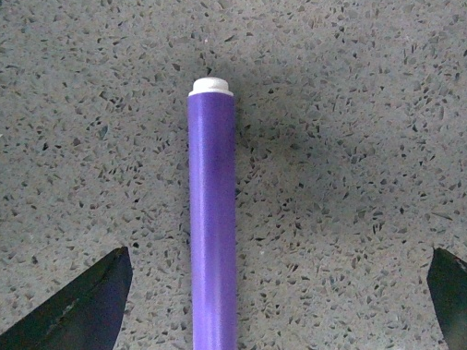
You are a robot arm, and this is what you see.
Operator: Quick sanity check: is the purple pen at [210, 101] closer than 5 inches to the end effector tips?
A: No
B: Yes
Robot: B
